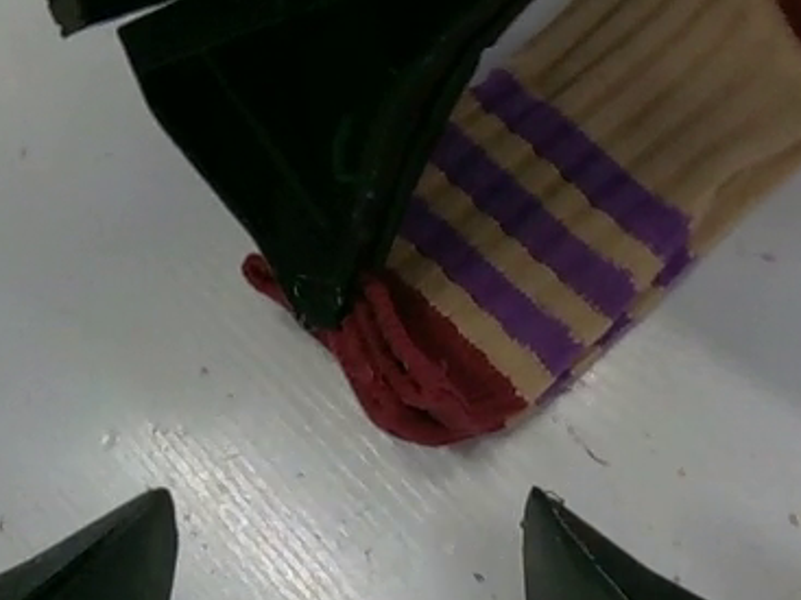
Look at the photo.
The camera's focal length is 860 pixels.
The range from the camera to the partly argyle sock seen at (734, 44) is 219 millimetres.
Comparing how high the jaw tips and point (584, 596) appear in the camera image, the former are higher.
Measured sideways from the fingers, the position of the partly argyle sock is 96 millimetres to the right.
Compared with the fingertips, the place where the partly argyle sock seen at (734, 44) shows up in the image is higher.
